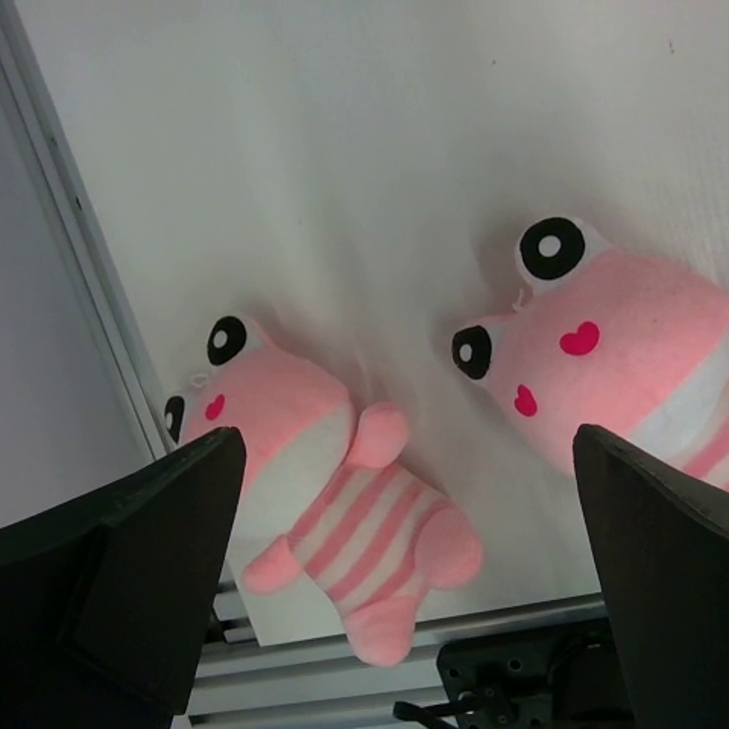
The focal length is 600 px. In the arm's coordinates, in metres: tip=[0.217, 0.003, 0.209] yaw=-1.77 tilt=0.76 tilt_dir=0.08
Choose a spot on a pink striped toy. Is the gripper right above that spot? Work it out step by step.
Pink striped toy: pixel (350, 520)
Spot straight below the gripper: (488, 362)
Gap right in the picture ≈ -0.069 m
Gap up in the picture ≈ -0.083 m
Picture right, in the arm's axes = (cos(yaw), sin(yaw)) = (cos(-1.77), sin(-1.77)) = (-0.198, -0.980)
Picture up, in the arm's axes = (-sin(yaw), cos(yaw)) = (0.980, -0.198)
Move = gap right * picture right + gap up * picture up = -0.069 * (-0.198, -0.980) + (-0.083) * (0.980, -0.198) = (-0.068, 0.084) m
Target = tip + move = (0.217, 0.003) + (-0.068, 0.084) = (0.149, 0.087) m
Distance to move = sqrt((-0.068)^2 + 0.084^2) = 0.108 m
Lined up (within 0.02 m)? 0.108 >= 0.02, so no
